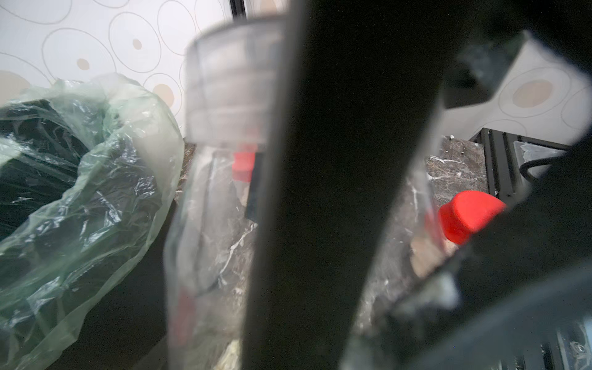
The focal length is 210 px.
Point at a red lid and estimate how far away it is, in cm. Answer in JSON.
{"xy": [465, 215], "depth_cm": 23.4}
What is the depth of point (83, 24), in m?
0.375
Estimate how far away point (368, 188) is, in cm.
3.2
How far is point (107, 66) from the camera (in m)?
0.421
